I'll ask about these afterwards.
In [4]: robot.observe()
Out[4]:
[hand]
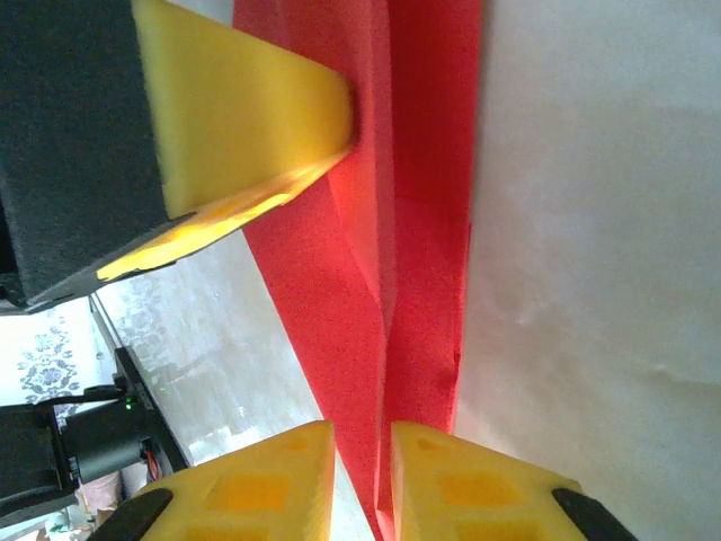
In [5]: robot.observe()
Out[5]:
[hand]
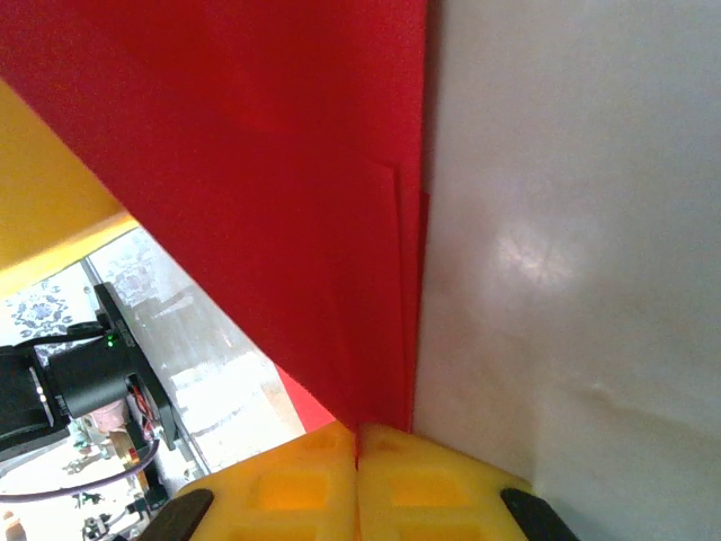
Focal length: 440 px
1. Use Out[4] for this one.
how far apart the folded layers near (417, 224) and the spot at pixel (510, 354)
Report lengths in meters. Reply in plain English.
Straight-line distance, the folded layers near (417, 224) to the spot at pixel (510, 354): 0.03 metres.
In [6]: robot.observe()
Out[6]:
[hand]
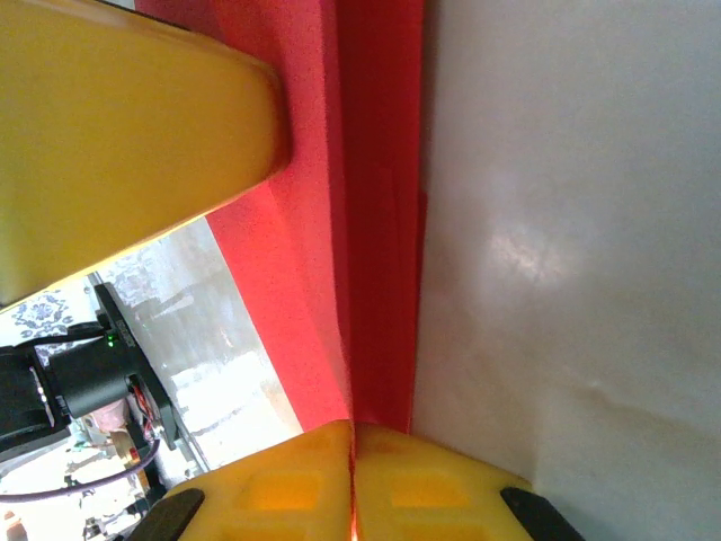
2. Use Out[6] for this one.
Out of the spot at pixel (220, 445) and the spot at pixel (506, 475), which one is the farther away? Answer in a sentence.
Of the spot at pixel (220, 445) and the spot at pixel (506, 475), the more distant from the viewpoint is the spot at pixel (220, 445).
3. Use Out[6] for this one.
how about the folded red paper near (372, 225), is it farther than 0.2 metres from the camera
No
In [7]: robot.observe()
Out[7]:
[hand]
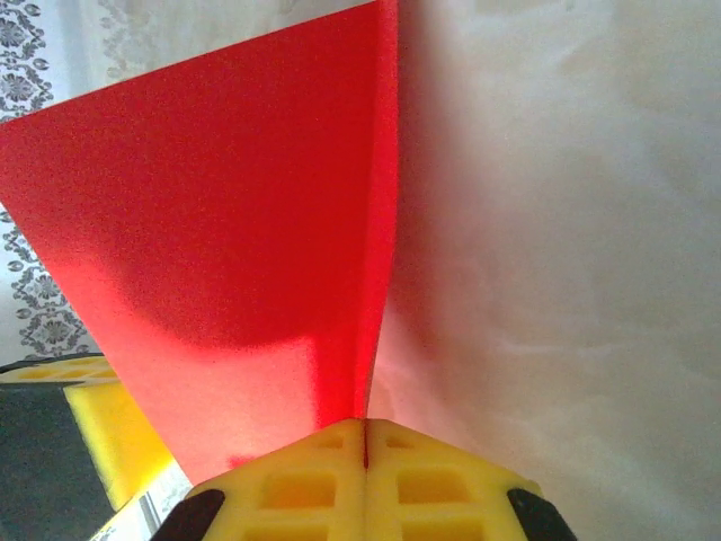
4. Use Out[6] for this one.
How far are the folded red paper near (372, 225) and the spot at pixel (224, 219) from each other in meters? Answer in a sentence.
The straight-line distance between the folded red paper near (372, 225) and the spot at pixel (224, 219) is 0.06 metres.
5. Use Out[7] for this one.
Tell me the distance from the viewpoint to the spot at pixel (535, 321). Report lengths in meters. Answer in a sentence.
Looking through the camera, the spot at pixel (535, 321) is about 0.08 metres away.
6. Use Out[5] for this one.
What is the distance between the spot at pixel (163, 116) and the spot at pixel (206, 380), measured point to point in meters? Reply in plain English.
Straight-line distance, the spot at pixel (163, 116) to the spot at pixel (206, 380): 0.18 metres.
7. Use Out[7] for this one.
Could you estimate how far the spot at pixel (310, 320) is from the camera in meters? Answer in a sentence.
The photo places the spot at pixel (310, 320) at a depth of 0.10 metres.
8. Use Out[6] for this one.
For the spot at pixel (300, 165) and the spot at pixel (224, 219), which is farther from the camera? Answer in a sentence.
In terms of distance to the camera, between the spot at pixel (300, 165) and the spot at pixel (224, 219) the larger belongs to the spot at pixel (224, 219).
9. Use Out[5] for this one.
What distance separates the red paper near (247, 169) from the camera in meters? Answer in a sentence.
The photo places the red paper near (247, 169) at a depth of 0.07 metres.
